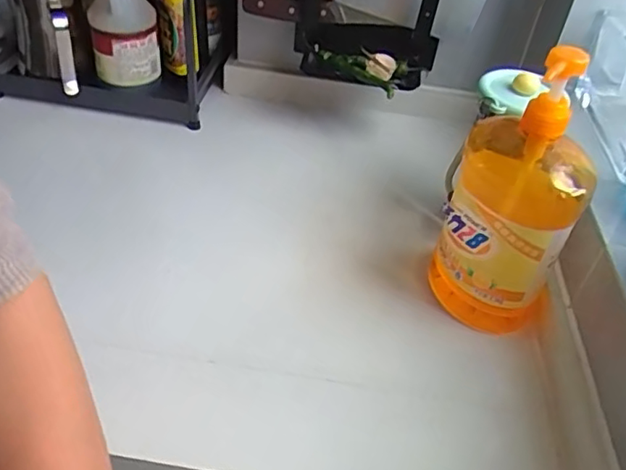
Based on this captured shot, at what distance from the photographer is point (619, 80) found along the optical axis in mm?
638

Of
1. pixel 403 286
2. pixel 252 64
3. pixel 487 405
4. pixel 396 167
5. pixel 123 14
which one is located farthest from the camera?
pixel 252 64

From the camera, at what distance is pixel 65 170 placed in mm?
812

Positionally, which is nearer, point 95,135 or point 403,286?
point 403,286

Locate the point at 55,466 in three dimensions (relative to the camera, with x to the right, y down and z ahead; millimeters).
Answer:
(-142, 127, 320)

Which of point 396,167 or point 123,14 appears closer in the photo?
point 123,14

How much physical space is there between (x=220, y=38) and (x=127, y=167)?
23.1cm

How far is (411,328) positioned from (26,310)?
37.2 cm

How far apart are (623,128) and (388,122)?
32.9 cm

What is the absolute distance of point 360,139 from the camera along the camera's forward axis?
0.833 meters

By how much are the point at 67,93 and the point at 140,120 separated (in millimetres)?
99

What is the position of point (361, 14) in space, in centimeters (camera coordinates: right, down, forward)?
(6.1, -27.8, 71.1)

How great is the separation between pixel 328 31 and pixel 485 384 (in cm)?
46.6

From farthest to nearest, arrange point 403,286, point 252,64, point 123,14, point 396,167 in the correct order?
point 252,64
point 396,167
point 123,14
point 403,286

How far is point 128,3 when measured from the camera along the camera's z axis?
70.8 centimetres

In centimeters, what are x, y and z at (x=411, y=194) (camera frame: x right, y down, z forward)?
(12.6, -5.3, 73.0)

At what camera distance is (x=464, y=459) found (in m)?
0.481

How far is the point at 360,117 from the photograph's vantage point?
2.841 ft

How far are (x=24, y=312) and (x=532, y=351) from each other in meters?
0.457

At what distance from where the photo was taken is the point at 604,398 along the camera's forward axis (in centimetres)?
47.7

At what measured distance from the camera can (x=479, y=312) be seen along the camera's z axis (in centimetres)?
57.2

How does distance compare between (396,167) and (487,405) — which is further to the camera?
(396,167)

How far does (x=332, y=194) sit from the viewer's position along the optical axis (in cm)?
76.5
